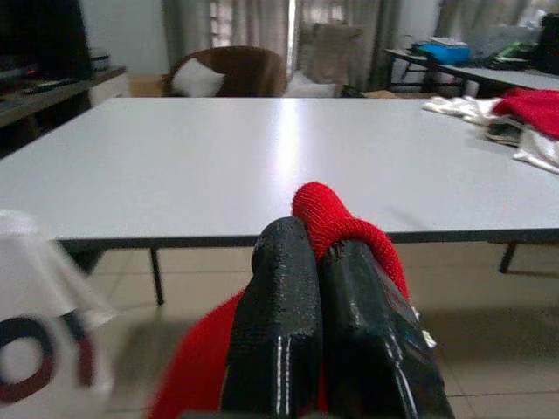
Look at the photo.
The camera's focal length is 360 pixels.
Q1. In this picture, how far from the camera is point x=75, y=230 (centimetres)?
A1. around 35.2 cm

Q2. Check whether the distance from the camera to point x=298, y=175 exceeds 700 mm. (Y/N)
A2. N

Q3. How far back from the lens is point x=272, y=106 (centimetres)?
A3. around 88.5 cm

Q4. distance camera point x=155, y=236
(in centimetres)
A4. around 34.6 cm

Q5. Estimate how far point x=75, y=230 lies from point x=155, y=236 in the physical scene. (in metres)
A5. around 0.083 m

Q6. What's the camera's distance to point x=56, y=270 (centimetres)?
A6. around 29.9 cm

